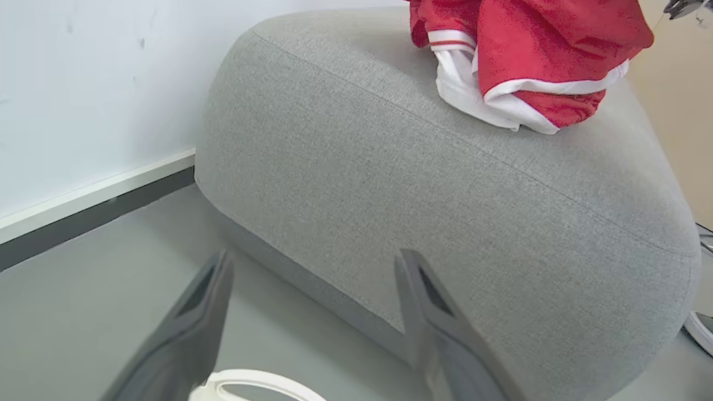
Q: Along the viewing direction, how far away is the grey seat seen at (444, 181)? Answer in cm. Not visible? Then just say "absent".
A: 40.0cm
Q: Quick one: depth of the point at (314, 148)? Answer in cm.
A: 43.0cm
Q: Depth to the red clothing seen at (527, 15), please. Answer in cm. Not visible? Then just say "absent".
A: 41.6cm
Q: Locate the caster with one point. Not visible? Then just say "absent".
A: absent
